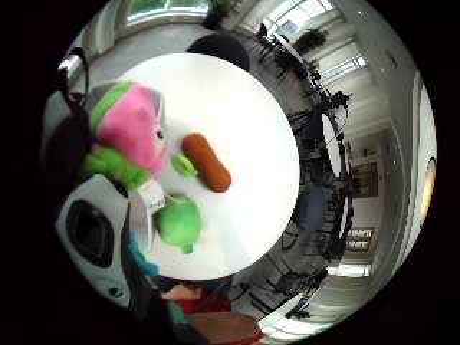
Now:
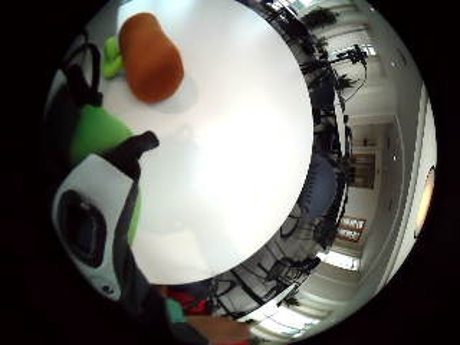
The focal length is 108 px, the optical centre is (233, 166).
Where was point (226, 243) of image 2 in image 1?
[239, 249]
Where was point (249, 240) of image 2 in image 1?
[252, 248]
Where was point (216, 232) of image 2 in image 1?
[234, 243]
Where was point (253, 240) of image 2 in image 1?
[255, 249]
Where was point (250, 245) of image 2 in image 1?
[253, 251]
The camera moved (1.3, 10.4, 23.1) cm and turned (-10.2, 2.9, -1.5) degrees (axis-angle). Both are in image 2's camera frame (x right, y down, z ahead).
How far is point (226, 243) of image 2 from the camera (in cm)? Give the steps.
In image 1: (239, 249)
Lens distortion: too large to triangulate
Depth ≈ 21.5 cm
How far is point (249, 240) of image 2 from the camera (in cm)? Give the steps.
In image 1: (252, 248)
Lens distortion: too large to triangulate
Depth ≈ 25.3 cm
